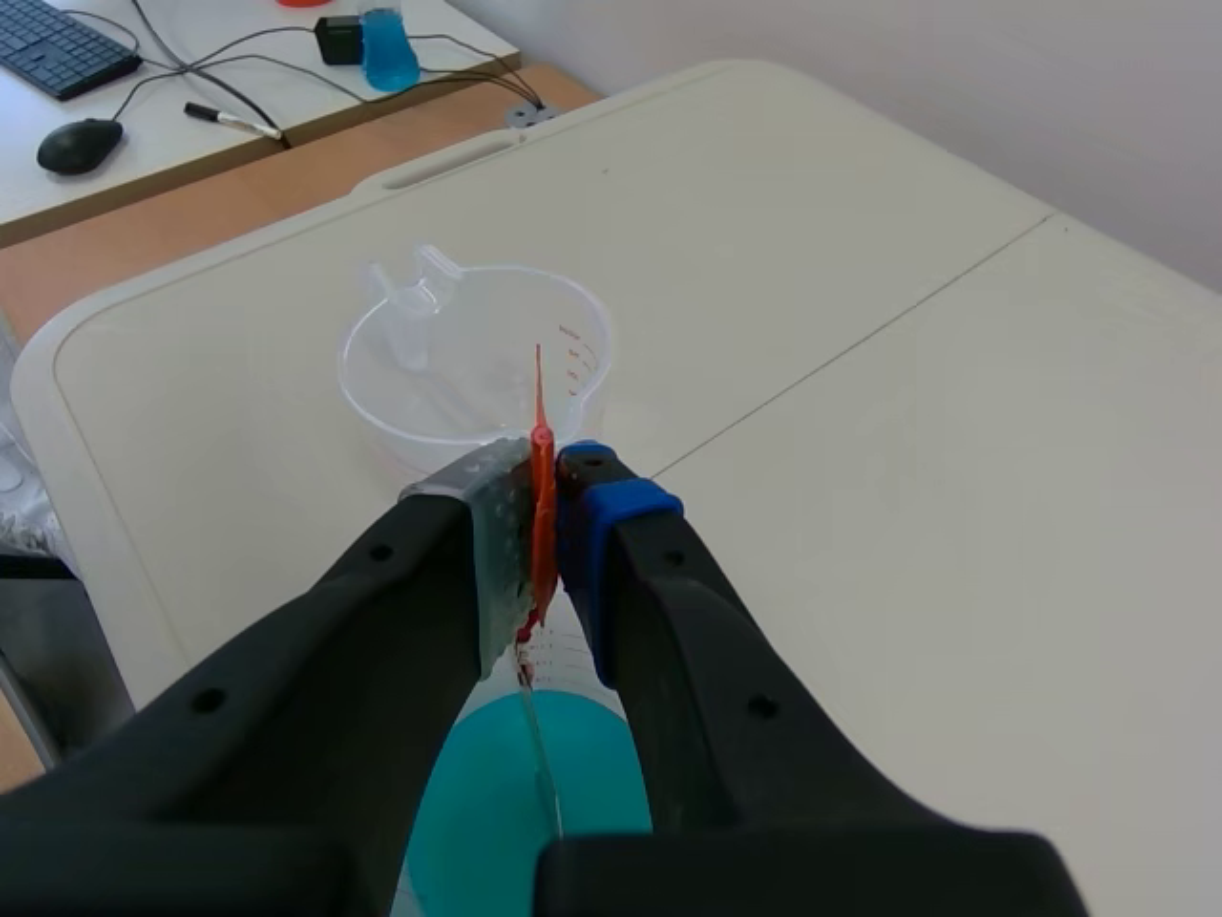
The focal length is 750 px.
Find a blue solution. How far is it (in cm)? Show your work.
Location: (388, 62)
Edge pixels: (362, 50), (410, 48)
Size in the image = sqrt((410 - 362)^2 + (50 - 48)^2) = 48 px
Physical size: about 6.0 cm
Depth = focal length * physical size / size in the image = 750 * 6.0 / 48 = 93.8 cm
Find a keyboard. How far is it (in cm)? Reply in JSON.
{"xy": [65, 58], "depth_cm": 95.9}
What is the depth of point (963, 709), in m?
0.274
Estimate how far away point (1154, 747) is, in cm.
26.7
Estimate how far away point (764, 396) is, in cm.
36.5
